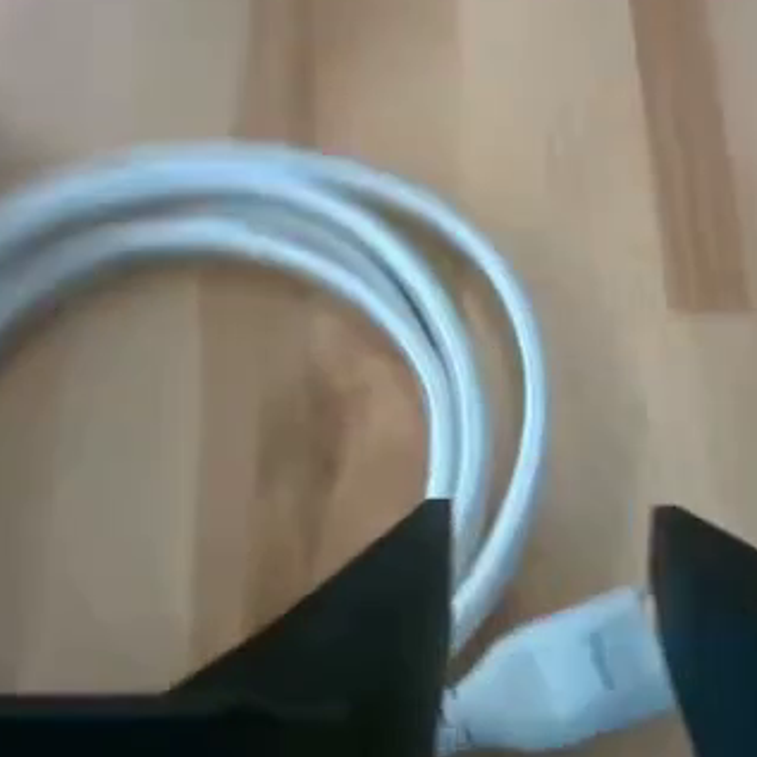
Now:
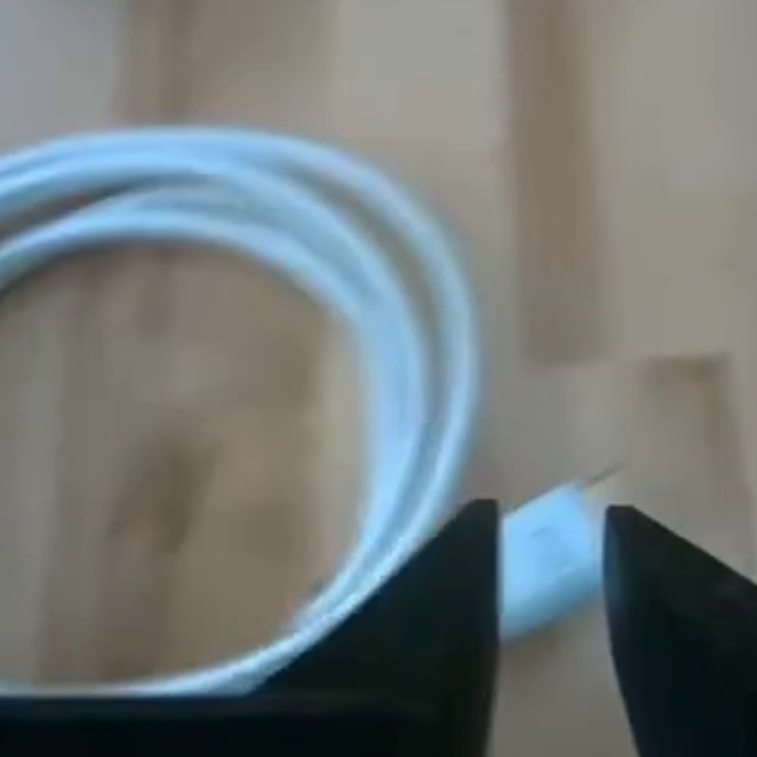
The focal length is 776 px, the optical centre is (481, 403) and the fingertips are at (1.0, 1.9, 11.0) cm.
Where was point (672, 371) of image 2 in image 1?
out of view
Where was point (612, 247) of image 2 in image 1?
[748, 203]
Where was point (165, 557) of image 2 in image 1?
[315, 498]
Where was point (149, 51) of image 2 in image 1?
[271, 46]
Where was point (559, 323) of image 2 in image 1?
[701, 277]
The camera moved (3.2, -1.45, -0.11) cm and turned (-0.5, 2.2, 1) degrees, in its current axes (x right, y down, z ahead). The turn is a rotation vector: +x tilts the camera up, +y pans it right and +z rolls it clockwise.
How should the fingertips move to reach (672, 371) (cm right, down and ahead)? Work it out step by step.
Match in image 1: out of view, so can't triangulate
Depth by eye ≈ 16.3 cm
Right of the camera = (x − centre x) × depth / focal length = (672 − 481) × 16.3 / 776 = 4.0 cm
Down from the camera = (y − centre y) × depth / focal length = (371 − 403) × 16.3 / 776 = -0.7 cm
From the fingertips = (right, down, depth) − fingertips = (4.0, -0.7, 16.3) − (1.0, 1.9, 11.0) = (3.0, -2.6, 5.3) cm
Between the fingers? no
